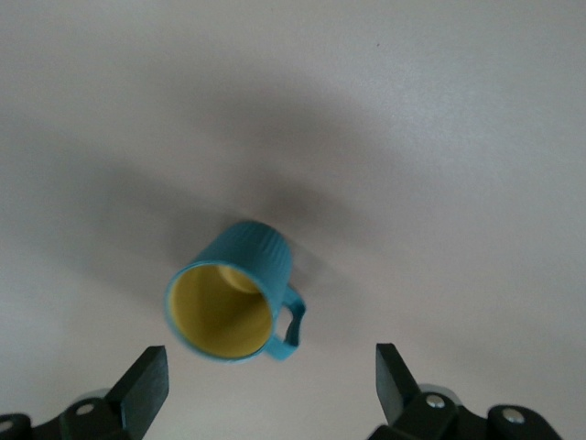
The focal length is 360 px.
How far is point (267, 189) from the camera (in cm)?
31.4
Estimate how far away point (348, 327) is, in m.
0.345
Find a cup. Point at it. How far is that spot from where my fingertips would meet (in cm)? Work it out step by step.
Where the fingertips would meet: at (271, 350), depth ≈ 16.4 cm
Cup: at (233, 293), depth ≈ 33.6 cm
Ahead = object depth - fingertip depth = 33.6 - 16.4 = 17.2 cm
Right of the fingertips ≈ -4.7 cm
Down from the fingertips ≈ 0.9 cm
Straight-line distance = √(ahead² + right² + down²) = √(17.2² + (-4.7)² + 0.9²) = 17.9 cm
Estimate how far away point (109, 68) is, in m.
0.301
